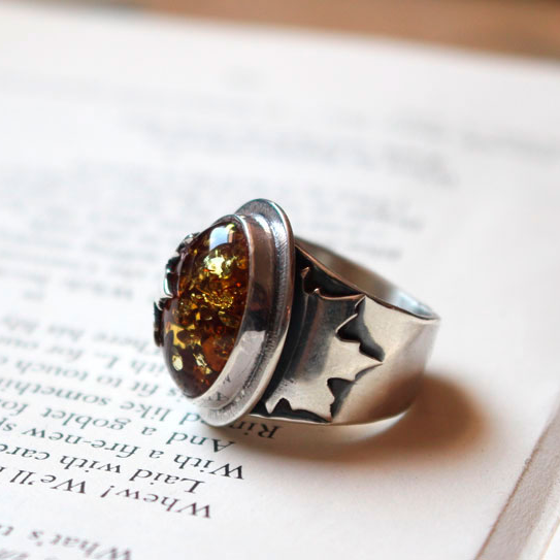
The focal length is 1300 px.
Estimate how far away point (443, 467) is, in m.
0.122
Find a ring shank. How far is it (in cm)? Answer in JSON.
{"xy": [347, 344], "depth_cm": 12.2}
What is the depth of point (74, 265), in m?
0.157
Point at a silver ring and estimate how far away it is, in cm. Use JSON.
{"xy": [286, 327], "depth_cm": 11.8}
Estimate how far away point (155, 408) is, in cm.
13.0
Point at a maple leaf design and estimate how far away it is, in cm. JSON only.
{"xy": [321, 354], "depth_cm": 12.2}
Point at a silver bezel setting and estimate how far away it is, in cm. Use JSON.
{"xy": [256, 313], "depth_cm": 11.7}
